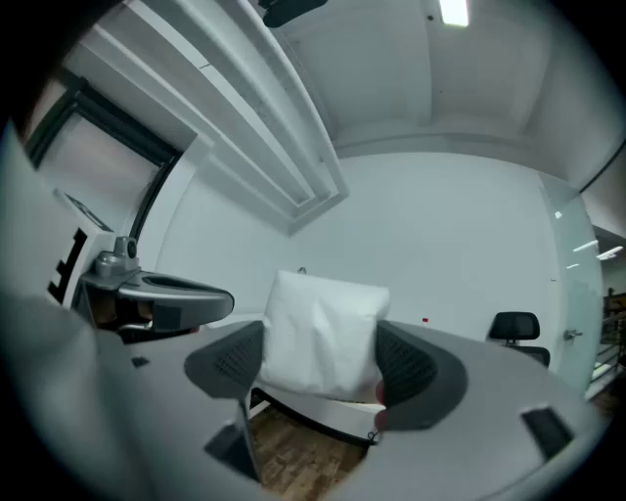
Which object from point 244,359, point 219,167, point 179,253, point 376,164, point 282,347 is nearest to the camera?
point 244,359

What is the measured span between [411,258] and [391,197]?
1.685ft

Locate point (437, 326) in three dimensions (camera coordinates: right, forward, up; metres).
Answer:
(0.745, 0.691, -0.473)

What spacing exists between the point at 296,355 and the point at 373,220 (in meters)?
1.133

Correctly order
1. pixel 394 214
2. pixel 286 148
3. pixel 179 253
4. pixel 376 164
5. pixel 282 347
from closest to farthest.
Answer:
pixel 282 347
pixel 179 253
pixel 286 148
pixel 394 214
pixel 376 164

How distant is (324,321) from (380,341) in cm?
3.7

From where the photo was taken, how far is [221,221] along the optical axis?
0.825 meters

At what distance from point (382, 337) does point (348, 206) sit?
1.229m

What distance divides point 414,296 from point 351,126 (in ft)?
7.304

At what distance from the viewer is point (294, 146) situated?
848 millimetres

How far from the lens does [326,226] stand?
124.7 centimetres

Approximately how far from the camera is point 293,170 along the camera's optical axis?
46.84 inches

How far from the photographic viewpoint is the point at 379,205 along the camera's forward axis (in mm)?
1092

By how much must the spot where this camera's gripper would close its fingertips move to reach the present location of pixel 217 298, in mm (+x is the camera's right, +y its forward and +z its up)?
(-84, 12, 7)

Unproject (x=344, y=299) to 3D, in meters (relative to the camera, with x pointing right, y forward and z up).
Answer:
(0.019, 0.096, -0.034)

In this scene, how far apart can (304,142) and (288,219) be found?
3.239 feet

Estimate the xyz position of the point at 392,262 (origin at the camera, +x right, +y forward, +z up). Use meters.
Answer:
(0.519, 0.932, -0.092)

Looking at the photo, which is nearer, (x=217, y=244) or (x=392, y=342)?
(x=392, y=342)

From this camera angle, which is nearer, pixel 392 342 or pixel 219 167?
pixel 392 342

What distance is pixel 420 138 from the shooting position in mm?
1227

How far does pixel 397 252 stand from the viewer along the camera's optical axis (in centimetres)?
93.5

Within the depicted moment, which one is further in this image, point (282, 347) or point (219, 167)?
point (219, 167)

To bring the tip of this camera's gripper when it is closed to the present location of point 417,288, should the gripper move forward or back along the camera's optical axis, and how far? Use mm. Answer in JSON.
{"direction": "forward", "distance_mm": 711}

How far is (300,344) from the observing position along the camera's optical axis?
8.3 cm

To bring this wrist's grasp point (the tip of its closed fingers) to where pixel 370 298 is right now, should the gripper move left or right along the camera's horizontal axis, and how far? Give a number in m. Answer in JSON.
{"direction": "right", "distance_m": 0.044}

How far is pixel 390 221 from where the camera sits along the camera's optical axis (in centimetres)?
101.9

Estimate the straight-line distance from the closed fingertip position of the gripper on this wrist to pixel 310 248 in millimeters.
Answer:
1144
